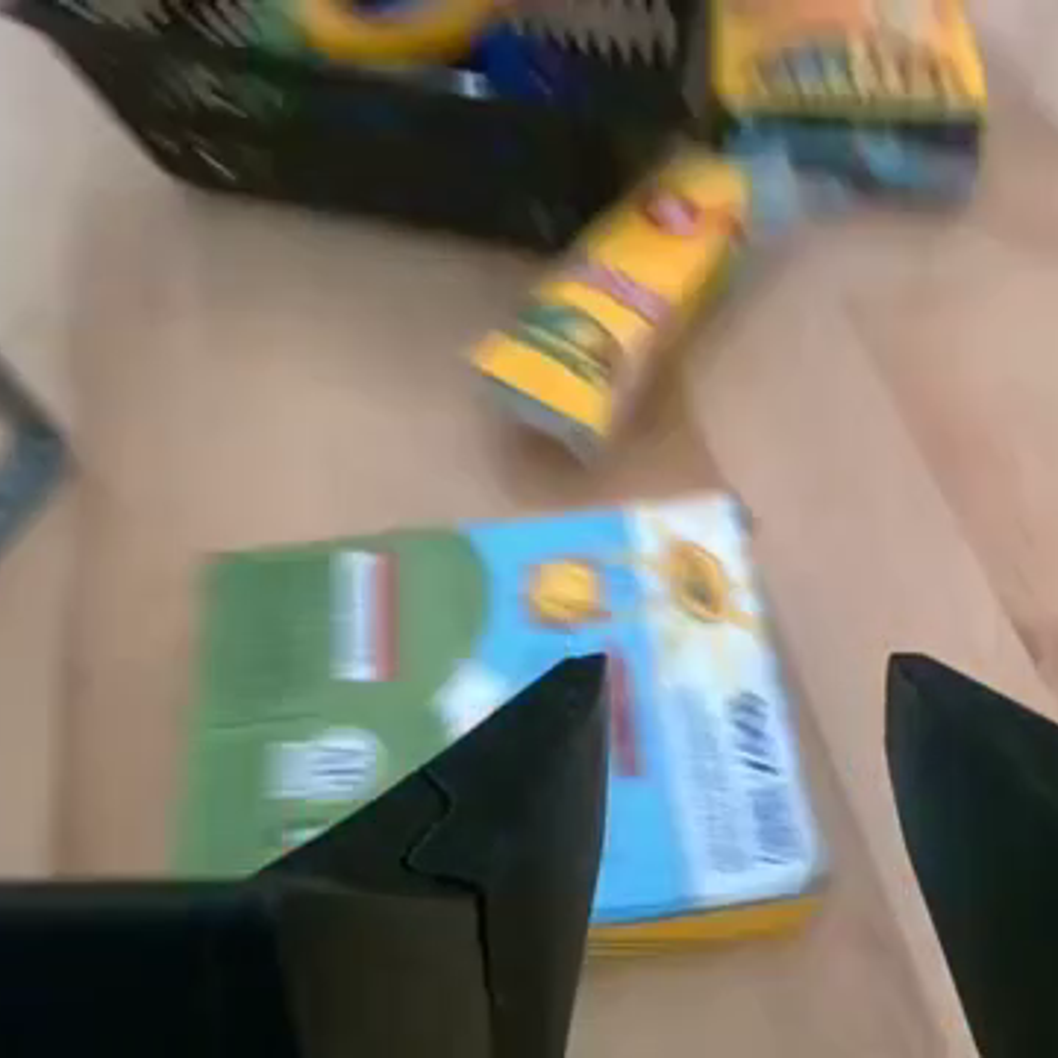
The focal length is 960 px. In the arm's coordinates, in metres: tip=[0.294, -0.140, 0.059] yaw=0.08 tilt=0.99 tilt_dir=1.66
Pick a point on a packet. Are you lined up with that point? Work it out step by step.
Packet: at (709, 712)
Spot straight below the gripper: (739, 837)
Offset right in the picture: about -0.004 m
Offset up in the picture: about 0.020 m
Picture right, in the arm's axes = (cos(yaw), sin(yaw)) = (cos(0.08), sin(0.08)) = (0.997, 0.080)
Picture up, in the arm's axes = (-sin(yaw), cos(yaw)) = (-0.080, 0.997)
Move = offset right * picture right + offset up * picture up = -0.004 * (0.997, 0.080) + 0.020 * (-0.080, 0.997) = (-0.006, 0.020) m
Goal = tip + move = (0.294, -0.140) + (-0.006, 0.020) = (0.288, -0.120) m
Distance to move = sqrt((-0.006)^2 + 0.020^2) = 0.021 m
Lined up (within 0.02 m)? 0.021 >= 0.02, so no
